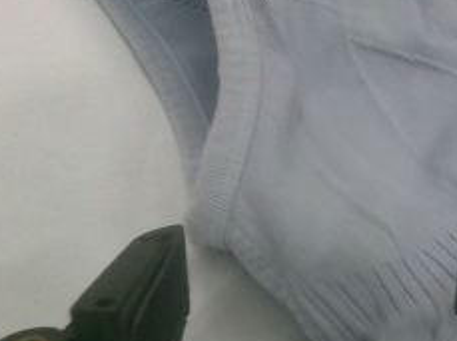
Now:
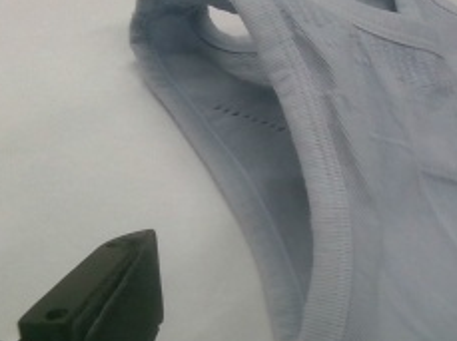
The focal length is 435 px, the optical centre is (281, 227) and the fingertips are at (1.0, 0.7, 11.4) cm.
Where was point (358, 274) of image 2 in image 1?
[263, 115]
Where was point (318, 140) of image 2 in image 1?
[232, 0]
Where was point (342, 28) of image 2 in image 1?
out of view
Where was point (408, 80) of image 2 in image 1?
out of view
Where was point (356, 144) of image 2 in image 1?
[273, 2]
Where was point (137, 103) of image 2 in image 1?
out of view
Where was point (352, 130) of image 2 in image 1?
out of view
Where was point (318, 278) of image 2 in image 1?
[220, 118]
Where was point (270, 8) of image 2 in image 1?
out of view
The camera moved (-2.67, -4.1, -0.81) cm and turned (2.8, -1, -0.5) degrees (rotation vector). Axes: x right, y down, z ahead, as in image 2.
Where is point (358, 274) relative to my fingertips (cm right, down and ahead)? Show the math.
Same point in image 1: (263, 115)
Lens distortion: small
Corrected for the turn = (263, 115) rotated by (-2.8, 1, 0.5) degrees = (272, 137)
Shift in y = 137 − 274 = -137 px
Pixels from centre = 137 − 227 = -90 px
Depth = (focal length × move down − pixels from centre × move ahead) / shift = (435 × (-4.1) − (-90) × (-0.81)) / (-137) = (-1783.5 − 72.9) / (-137) = -1856.4 / (-137) = 13.6 cm
Right of the camera = (x − centre x) × depth / focal length = (358 − 281) × 13.6 / 435 = 2.4 cm
Down from the camera = (y − centre y) × depth / focal length = (274 − 227) × 13.6 / 435 = 1.5 cm
From the fingertips = (right, down, depth) − fingertips = (2.4, 1.5, 13.6) − (1.0, 0.7, 11.4) = (1.4, 0.8, 2.2) cm
Between the fingers? no
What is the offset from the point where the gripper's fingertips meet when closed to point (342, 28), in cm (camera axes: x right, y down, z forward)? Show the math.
Same point in image 1: out of view, so can't triangulate
Depth ≈ 16.7 cm
Right of the camera = (x − centre x) × depth / focal length = (342 − 281) × 16.7 / 435 = 2.3 cm
Down from the camera = (y − centre y) × depth / focal length = (28 − 227) × 16.7 / 435 = -7.6 cm
From the fingertips = (right, down, depth) − fingertips = (2.3, -7.6, 16.7) − (1.0, 0.7, 11.4) = (1.3, -8.3, 5.3) cm
Between the fingers? no
